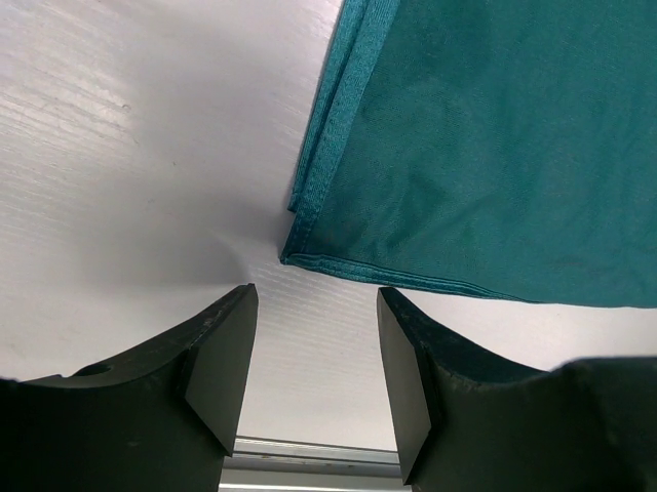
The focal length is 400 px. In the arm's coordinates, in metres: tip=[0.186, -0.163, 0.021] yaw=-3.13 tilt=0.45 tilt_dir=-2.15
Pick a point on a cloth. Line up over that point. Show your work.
Cloth: pixel (477, 163)
Spot straight below the gripper: (306, 273)
Error right in the image ≈ 0.070 m
Error up in the image ≈ 0.039 m
Image right, in the arm's axes = (cos(yaw), sin(yaw)) = (cos(-3.13), sin(-3.13)) = (-1.000, -0.012)
Image up, in the arm's axes = (-sin(yaw), cos(yaw)) = (0.012, -1.000)
Move = error right × image right + error up × image up = 0.070 × (-1.000, -0.012) + 0.039 × (0.012, -1.000) = (-0.070, -0.040) m
Goal = tip + move = (0.186, -0.163) + (-0.070, -0.040) = (0.116, -0.203) m
Distance to move = √((-0.070)² + (-0.040)²) = 0.081 m
Lined up to begin with (within 0.02 m)? 0.081 ≥ 0.02, so no
